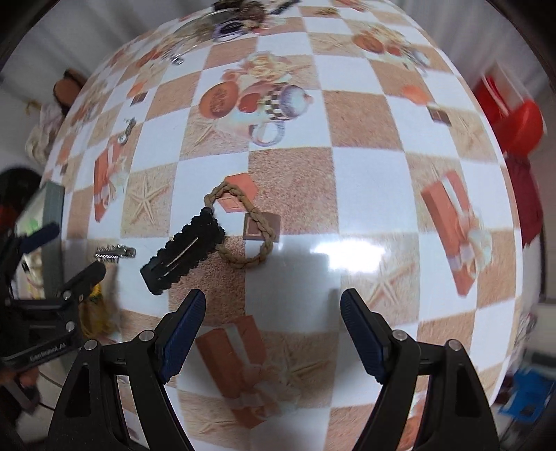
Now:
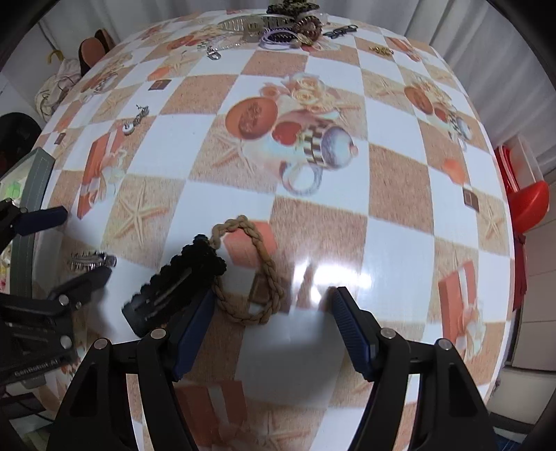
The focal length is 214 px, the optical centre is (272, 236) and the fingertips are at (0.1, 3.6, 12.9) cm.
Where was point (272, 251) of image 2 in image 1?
[255, 194]
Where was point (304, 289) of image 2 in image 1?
[288, 218]
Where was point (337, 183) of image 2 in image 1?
[299, 128]
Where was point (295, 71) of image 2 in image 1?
[249, 53]
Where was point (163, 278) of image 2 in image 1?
[175, 244]
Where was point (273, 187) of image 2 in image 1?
[246, 146]
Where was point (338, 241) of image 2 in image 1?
[309, 172]
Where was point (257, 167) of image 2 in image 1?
[231, 134]
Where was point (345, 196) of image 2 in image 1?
[307, 136]
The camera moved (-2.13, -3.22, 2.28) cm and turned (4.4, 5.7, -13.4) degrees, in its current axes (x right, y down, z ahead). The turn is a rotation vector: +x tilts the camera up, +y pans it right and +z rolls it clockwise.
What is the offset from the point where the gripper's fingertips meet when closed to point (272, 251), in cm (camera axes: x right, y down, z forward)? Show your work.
In image 1: (255, 194)
Lens distortion: small
Without the rotation = (255, 194) rotated by (-4.4, -5.7, 13.4) degrees = (242, 205)
Disparity in y = 205 - 251 = -46 px
Pixels from centre = 205 - 236 = -31 px
Depth = (focal length · move down - pixels from centre · move ahead) / disparity = (214 · (-3.22) - (-31) · 2.28) / (-46) = (-689.08 - (-70.68)) / (-46) = -618.4 / (-46) = 13.4 cm
Right of the camera = (x - centre x) · depth / focal length = (272 - 272) · 13.4 / 214 = 0.0 cm
Down from the camera = (y - centre y) · depth / focal length = (251 - 236) · 13.4 / 214 = 0.9 cm
Offset = (right, down, depth) - fingertips = (0.0, 0.9, 13.4) - (0.1, 3.6, 12.9) = (-0.1, -2.7, 0.5) cm
Would the fingertips close on that exact spot? no
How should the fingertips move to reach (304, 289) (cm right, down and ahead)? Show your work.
In image 1: (288, 218)
Lens distortion: small
Without the rotation = (288, 218) rotated by (-4.4, -5.7, 13.4) degrees = (269, 236)
Disparity in y = 236 - 289 = -53 px
Pixels from centre = 236 - 236 = 0 px
Depth = (focal length · move down - pixels from centre · move ahead) / disparity = (214 · (-3.22) - 0 · 2.28) / (-53) = (-689.08 - 0) / (-53) = -689.08 / (-53) = 13.0 cm
Right of the camera = (x - centre x) · depth / focal length = (304 - 272) · 13.0 / 214 = 1.9 cm
Down from the camera = (y - centre y) · depth / focal length = (289 - 236) · 13.0 / 214 = 3.2 cm
Offset = (right, down, depth) - fingertips = (1.9, 3.2, 13.0) - (0.1, 3.6, 12.9) = (1.8, -0.4, 0.1) cm
Would the fingertips close on that exact spot? yes
